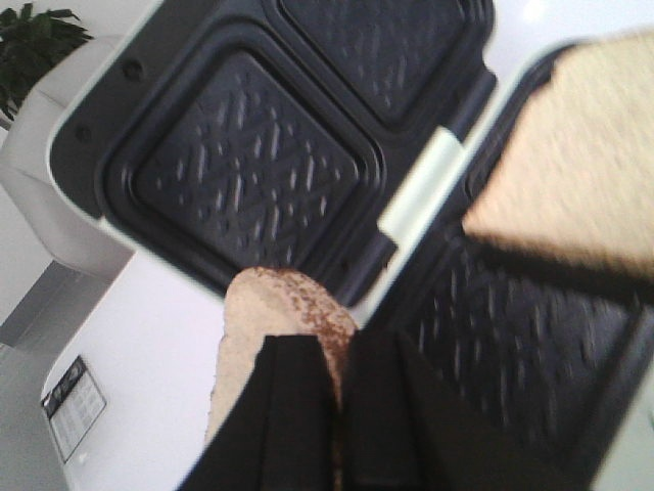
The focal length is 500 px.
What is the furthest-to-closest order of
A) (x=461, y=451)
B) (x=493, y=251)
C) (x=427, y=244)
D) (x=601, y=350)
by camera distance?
1. (x=427, y=244)
2. (x=493, y=251)
3. (x=601, y=350)
4. (x=461, y=451)

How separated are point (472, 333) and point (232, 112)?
0.545ft

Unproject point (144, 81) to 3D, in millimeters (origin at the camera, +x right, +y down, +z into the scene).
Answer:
(-80, -68, 227)

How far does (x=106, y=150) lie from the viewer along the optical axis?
0.223 m

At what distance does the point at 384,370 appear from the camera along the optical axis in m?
0.101

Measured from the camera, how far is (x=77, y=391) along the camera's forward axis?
0.576 meters

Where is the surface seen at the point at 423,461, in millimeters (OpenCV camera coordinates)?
(16, 37, 81)

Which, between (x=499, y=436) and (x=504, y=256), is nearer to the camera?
(x=499, y=436)

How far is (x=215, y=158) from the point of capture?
25.1 cm

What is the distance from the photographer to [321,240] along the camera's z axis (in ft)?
0.950

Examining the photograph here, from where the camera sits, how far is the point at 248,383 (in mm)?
103

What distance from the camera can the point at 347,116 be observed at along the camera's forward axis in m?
0.289

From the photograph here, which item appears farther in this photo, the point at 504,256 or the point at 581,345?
the point at 504,256

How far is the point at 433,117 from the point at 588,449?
20.1cm

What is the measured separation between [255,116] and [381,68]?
0.281 feet

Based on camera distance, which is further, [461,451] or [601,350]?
[601,350]

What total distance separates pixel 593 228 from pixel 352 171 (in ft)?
0.421

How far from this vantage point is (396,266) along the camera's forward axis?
0.307m

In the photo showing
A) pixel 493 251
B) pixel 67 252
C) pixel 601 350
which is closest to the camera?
pixel 601 350

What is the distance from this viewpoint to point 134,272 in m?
0.653

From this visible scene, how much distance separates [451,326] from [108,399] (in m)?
0.409

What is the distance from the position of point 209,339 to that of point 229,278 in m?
0.241

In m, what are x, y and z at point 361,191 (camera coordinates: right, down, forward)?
(0.022, -0.025, 0.299)
